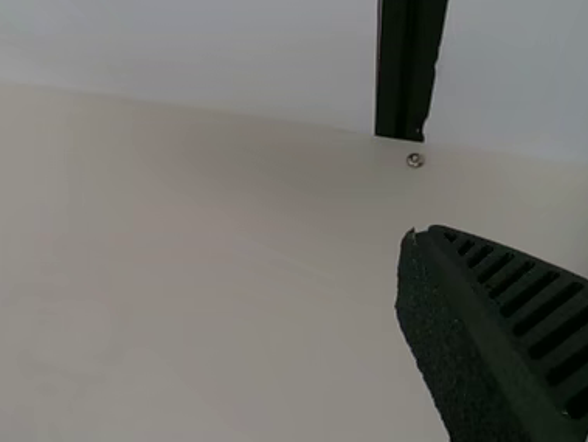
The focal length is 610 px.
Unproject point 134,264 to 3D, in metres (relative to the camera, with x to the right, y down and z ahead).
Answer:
(-0.127, 0.035, 0.477)

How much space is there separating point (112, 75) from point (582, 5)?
36.9cm

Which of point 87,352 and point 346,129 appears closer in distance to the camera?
point 87,352

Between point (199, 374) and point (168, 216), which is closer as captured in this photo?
point (199, 374)

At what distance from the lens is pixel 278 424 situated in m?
0.412

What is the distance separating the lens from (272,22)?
42.9cm

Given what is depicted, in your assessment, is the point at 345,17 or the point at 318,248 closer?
the point at 345,17

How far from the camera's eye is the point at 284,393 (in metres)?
0.422

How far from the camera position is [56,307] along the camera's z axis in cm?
46.3

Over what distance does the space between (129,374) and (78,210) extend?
154 millimetres

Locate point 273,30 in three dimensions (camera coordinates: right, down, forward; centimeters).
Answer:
(-1.5, -13.7, 43.5)

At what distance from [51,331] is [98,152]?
0.166 metres

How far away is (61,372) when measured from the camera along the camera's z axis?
1.439 ft

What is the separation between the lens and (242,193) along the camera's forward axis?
1.639 ft

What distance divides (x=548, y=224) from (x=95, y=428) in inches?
14.11

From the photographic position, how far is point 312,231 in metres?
0.478

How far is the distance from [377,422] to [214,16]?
0.995 ft

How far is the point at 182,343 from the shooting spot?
1.454 ft

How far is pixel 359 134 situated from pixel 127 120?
0.685 feet

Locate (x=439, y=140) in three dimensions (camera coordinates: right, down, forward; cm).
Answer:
(11.6, -6.5, 50.2)

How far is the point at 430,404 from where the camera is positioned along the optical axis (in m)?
0.412
